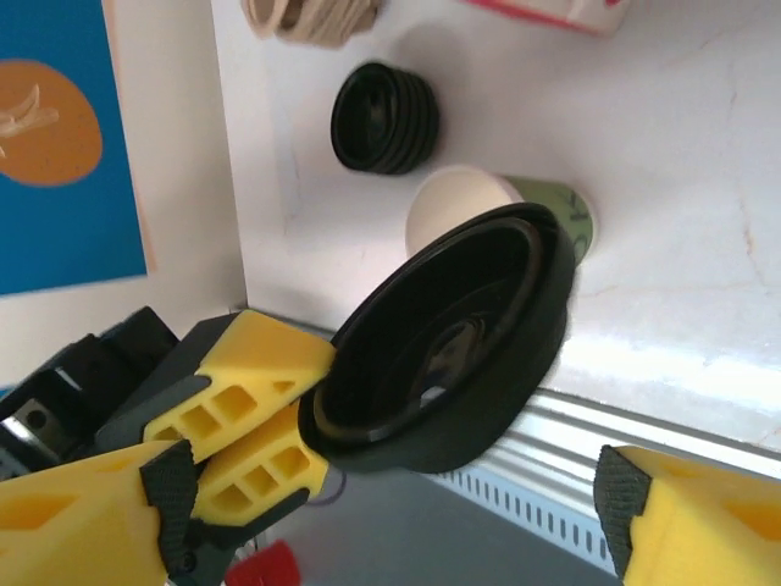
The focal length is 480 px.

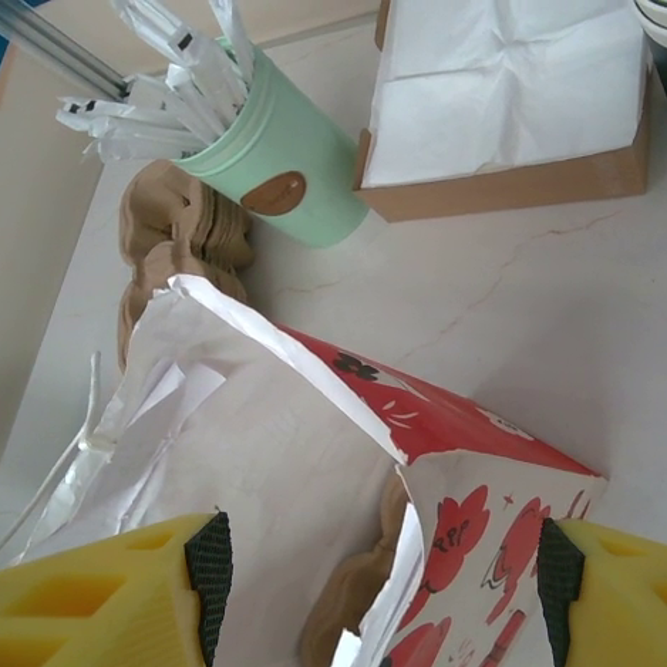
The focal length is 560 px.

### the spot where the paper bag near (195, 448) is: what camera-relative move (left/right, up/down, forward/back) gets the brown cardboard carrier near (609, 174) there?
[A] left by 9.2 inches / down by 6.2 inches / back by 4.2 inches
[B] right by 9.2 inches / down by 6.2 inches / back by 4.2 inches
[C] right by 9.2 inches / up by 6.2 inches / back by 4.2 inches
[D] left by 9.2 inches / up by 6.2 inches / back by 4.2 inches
[A] left by 9.2 inches / down by 6.2 inches / back by 4.2 inches

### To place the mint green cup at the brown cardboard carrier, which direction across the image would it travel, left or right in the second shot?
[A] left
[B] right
[B] right

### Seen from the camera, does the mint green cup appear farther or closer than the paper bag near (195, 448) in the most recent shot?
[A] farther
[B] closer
[A] farther

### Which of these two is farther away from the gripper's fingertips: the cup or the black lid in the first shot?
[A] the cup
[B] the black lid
[A] the cup

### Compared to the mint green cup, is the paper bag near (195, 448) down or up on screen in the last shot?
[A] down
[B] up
[A] down

